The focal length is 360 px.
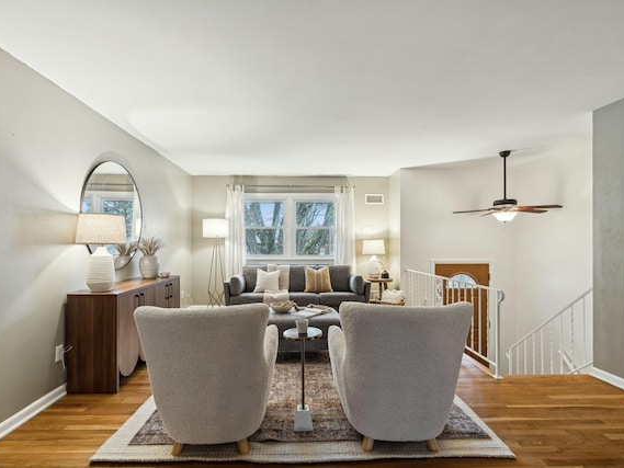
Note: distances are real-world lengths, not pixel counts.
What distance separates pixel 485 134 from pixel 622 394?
2.72m

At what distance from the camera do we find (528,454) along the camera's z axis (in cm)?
216

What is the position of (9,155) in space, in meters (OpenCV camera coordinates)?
(-2.02, -0.53, 2.37)

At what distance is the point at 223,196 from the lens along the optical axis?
256 inches

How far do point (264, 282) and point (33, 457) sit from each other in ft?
11.6

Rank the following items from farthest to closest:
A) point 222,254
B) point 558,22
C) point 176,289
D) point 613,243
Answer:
1. point 222,254
2. point 176,289
3. point 613,243
4. point 558,22

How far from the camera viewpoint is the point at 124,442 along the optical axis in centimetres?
221

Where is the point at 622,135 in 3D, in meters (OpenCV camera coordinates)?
(2.67, -0.85, 3.18)

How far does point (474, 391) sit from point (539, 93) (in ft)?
8.19

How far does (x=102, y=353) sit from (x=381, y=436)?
2.26 meters

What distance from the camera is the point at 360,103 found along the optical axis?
315 cm

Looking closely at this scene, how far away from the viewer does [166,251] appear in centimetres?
520

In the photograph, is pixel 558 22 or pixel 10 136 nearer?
pixel 558 22

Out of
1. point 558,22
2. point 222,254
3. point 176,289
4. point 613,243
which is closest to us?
point 558,22

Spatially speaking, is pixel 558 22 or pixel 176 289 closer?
pixel 558 22

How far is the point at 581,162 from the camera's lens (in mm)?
4799

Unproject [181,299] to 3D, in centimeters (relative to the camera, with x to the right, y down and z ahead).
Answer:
(-212, 107, 583)

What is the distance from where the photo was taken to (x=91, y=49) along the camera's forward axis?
2.24 meters

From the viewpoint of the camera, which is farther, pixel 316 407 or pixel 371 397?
pixel 316 407

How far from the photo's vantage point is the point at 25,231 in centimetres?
249

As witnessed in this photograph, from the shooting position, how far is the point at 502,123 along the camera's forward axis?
372cm

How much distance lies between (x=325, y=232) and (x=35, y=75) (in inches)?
188

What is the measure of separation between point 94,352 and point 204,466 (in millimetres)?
1487
